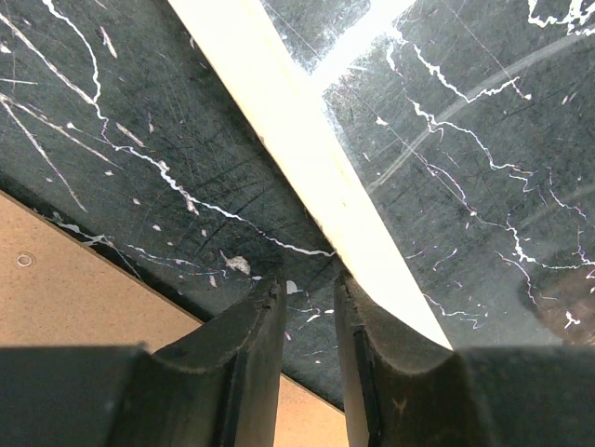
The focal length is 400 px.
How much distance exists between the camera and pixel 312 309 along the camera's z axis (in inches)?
6.33

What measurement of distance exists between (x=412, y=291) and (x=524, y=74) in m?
0.09

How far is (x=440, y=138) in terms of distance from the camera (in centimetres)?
14.2

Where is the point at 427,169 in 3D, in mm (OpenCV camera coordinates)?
(48, -20, 146)

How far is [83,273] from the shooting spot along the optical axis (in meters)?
0.13

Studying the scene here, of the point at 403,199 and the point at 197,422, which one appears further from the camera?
the point at 403,199

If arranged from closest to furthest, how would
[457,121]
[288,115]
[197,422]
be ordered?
[197,422], [288,115], [457,121]

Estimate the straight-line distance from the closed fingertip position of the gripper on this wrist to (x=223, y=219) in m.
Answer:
0.04

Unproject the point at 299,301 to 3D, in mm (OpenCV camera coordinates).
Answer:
(1, 30, 157)

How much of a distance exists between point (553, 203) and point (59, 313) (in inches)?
7.70

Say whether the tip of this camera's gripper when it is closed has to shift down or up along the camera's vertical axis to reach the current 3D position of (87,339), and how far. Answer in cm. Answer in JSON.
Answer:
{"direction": "down", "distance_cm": 2.0}

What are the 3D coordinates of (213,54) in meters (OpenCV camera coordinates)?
(-0.022, -0.045, 0.109)

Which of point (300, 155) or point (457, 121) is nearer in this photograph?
point (300, 155)

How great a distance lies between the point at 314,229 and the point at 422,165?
0.05 m

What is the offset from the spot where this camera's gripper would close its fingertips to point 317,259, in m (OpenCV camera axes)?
(0.004, -0.006, 0.002)

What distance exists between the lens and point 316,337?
167 millimetres

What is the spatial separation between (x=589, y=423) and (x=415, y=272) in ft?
0.46

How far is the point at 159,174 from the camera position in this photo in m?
0.12

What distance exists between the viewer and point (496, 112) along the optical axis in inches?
5.65

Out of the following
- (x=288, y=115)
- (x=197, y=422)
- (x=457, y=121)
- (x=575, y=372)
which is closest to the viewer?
(x=575, y=372)

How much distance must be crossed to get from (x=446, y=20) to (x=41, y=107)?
0.12m

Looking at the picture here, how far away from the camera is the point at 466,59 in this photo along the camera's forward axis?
132 mm

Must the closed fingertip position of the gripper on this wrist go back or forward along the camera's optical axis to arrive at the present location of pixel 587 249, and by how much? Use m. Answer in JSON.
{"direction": "forward", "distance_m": 0.039}

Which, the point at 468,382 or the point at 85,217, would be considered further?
the point at 85,217

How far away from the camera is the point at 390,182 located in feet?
0.47

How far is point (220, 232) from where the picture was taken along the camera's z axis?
0.14 metres

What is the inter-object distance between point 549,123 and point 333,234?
0.10 meters
